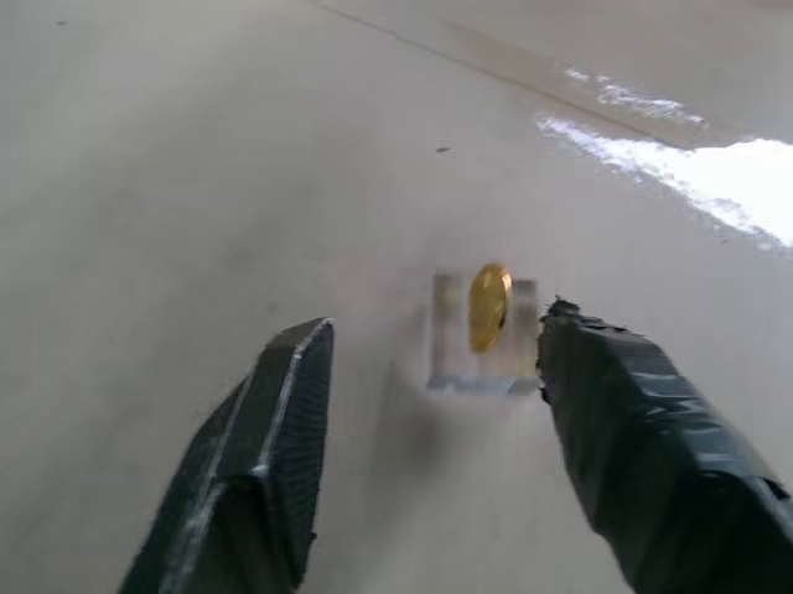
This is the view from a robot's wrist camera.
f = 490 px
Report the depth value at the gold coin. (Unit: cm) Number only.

11.7

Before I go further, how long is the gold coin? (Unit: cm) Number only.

2.1

